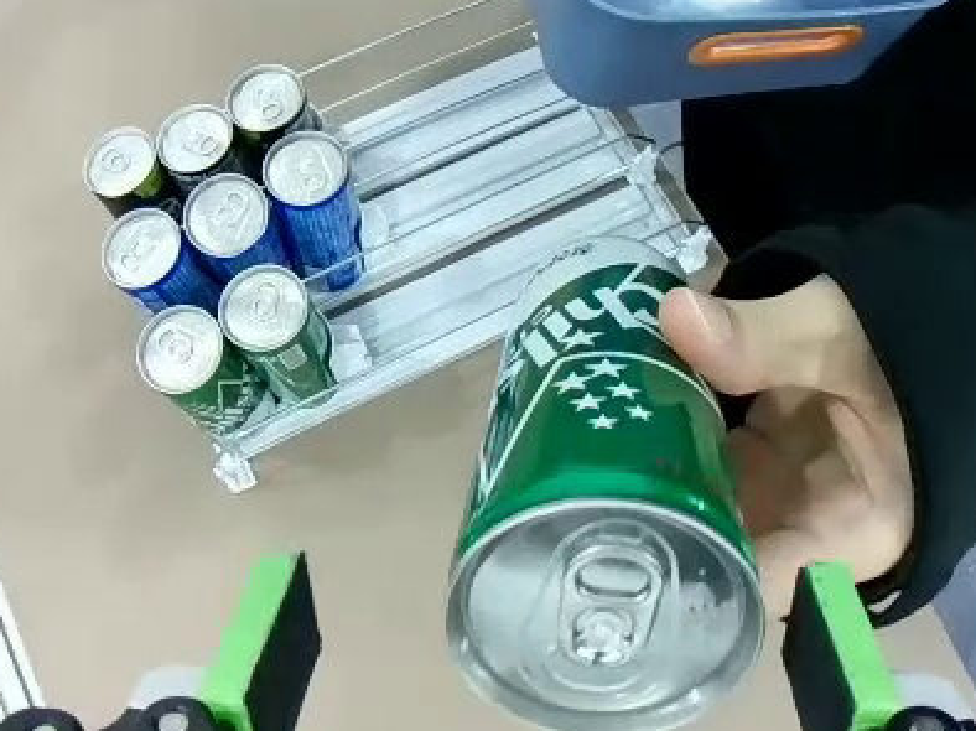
the blue-and-white can near (303, 172) span across	4.4 centimeters
real distance the green can near (187, 360) to the blue-and-white can near (303, 172)	13.2 centimeters
